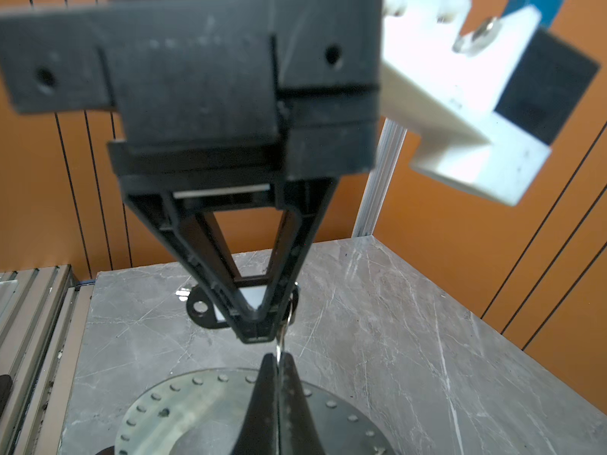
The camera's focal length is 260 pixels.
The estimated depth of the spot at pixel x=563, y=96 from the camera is 9 cm.
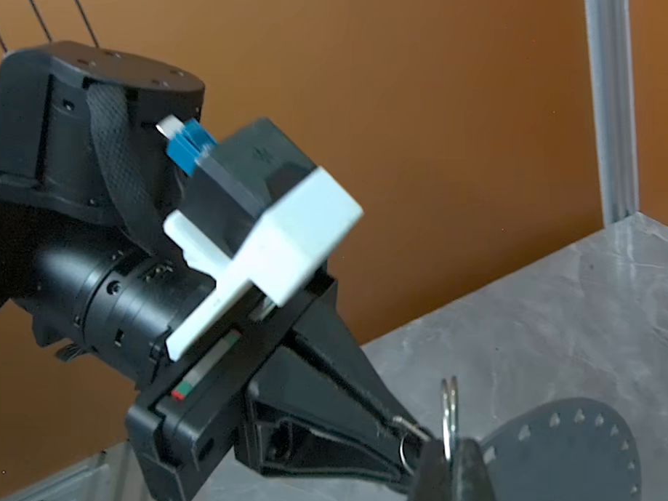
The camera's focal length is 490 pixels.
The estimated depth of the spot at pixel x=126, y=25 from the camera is 54 cm.
